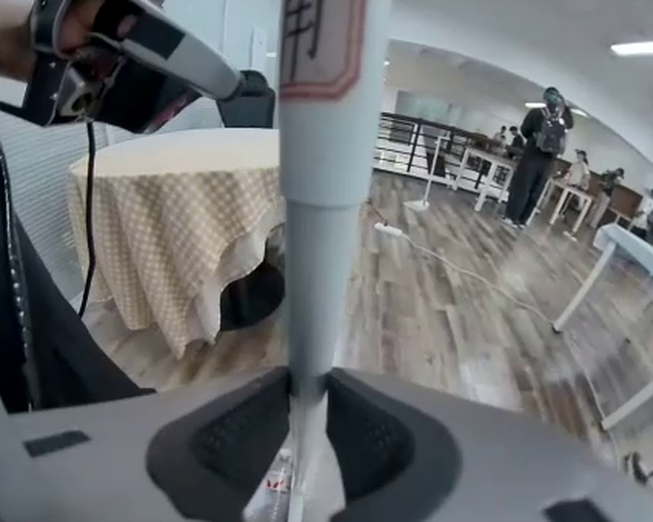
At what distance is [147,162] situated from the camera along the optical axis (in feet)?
1.40

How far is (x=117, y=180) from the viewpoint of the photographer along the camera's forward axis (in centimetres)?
35.0

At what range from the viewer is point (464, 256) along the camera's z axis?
5.814ft

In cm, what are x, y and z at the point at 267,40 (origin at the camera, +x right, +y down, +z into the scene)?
(-62.5, -245.2, 191.2)

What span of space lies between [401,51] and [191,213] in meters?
4.68

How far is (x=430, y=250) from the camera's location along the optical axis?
1.78 meters

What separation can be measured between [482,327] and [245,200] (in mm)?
1347

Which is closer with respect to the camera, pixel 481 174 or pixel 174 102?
pixel 174 102

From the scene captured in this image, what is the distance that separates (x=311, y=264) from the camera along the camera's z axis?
0.08 m

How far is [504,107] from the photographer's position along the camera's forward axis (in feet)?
10.28

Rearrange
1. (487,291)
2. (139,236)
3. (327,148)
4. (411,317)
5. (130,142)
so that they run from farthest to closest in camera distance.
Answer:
1. (487,291)
2. (411,317)
3. (130,142)
4. (139,236)
5. (327,148)

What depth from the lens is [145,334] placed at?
33.32 inches

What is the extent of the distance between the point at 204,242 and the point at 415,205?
8.321ft

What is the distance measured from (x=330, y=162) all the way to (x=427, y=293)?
4.709 ft

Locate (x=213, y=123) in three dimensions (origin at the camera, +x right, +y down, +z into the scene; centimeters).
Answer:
(-92.4, -113.2, 160.1)

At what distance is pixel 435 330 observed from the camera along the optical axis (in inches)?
43.67

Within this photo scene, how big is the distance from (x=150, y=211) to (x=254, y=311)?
73.1 centimetres

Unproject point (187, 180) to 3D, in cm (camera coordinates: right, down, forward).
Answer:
(-26.5, -15.3, 38.3)

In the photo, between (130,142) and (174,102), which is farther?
(130,142)

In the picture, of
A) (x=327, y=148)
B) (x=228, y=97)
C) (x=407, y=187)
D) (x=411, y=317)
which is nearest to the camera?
(x=327, y=148)

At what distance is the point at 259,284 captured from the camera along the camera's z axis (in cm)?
121.2

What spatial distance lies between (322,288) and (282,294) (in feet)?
3.71

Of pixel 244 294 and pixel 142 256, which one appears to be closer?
pixel 142 256
